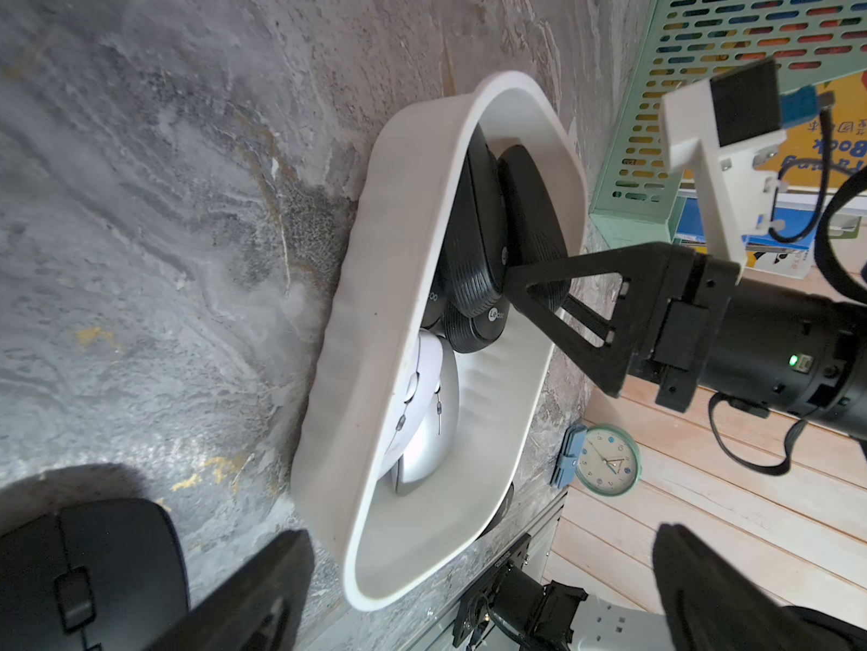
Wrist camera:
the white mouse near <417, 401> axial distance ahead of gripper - 9.0 cm
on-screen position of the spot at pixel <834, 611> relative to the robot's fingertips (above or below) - below
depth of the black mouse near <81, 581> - 11.5 cm
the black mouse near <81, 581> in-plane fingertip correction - 12.7 cm to the left, then 3.0 cm down
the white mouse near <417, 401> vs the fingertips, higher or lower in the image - higher
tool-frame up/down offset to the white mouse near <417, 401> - 2.6 cm down
